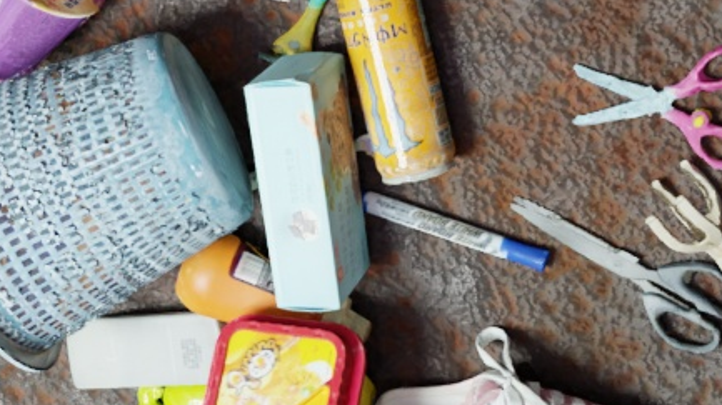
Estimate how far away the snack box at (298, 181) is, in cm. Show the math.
Edges: (292, 54), (324, 312)
Real span ≈ 18.6 cm
Span in the image = sqrt((324 - 292)^2 + (312 - 54)^2) = 260 px
Focal length ≈ 1530 px
Distance from the camera = focal length * real span / span in the image = 1530 * 18.6 / 260 = 109.5 cm
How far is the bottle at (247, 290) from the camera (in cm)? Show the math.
Edges: (206, 247), (365, 341)
Real span ≈ 14.0 cm
Span in the image = sqrt((365 - 206)^2 + (341 - 247)^2) = 185 px
Distance from the camera = focal length * real span / span in the image = 1530 * 14.0 / 185 = 115.8 cm
